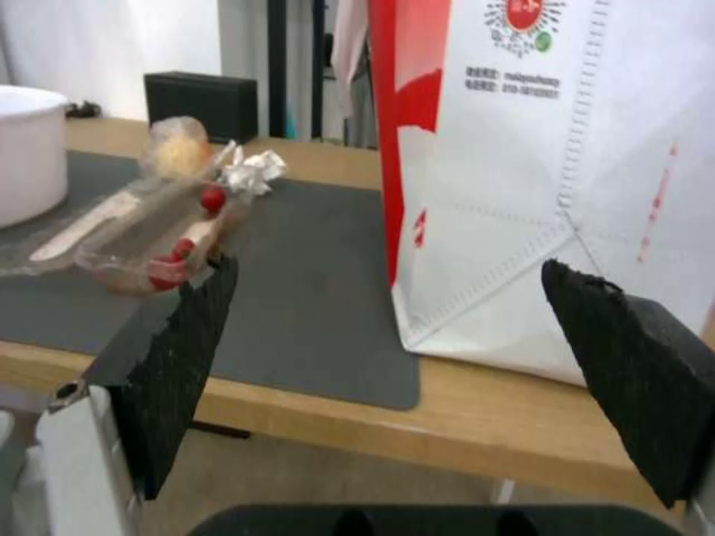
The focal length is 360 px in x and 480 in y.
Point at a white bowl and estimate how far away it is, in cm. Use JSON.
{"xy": [33, 155], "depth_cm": 40.1}
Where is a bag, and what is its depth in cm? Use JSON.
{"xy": [547, 132], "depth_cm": 23.6}
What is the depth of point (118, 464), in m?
0.078
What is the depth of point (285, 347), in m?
0.290
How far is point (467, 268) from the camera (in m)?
0.271
